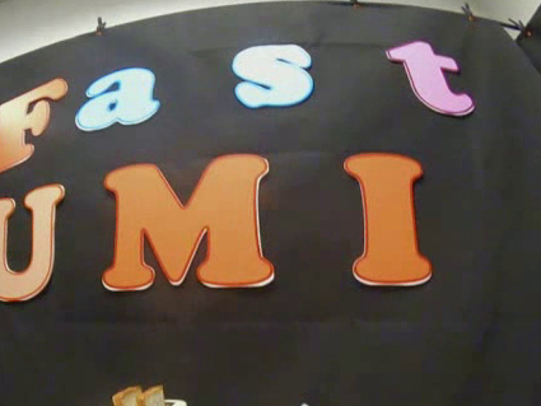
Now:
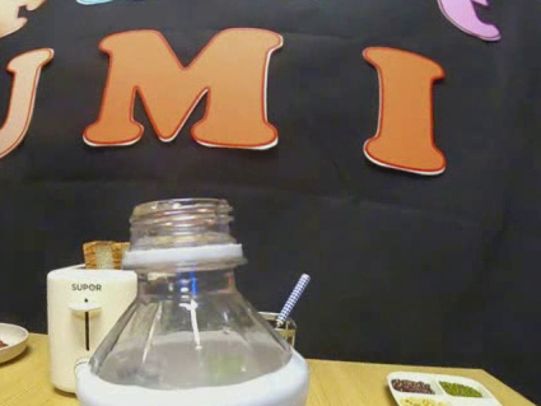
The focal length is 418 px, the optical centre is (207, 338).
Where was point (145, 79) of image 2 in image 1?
[150, 220]
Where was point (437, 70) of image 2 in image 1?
[415, 168]
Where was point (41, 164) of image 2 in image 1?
[68, 305]
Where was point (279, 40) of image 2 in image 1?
[265, 164]
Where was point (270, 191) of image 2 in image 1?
[271, 324]
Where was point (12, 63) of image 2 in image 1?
[28, 198]
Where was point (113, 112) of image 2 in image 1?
[126, 256]
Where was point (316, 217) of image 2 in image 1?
[314, 341]
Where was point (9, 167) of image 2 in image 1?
[40, 306]
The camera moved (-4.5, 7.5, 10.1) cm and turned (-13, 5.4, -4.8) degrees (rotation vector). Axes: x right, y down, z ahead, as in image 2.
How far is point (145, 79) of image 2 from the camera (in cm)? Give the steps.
Match in image 1: (150, 220)
Lens distortion: too large to triangulate
Depth by eye ≈ 58.8 cm
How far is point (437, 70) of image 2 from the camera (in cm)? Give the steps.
Match in image 1: (415, 168)
Lens distortion: too large to triangulate
Depth by eye ≈ 51.6 cm
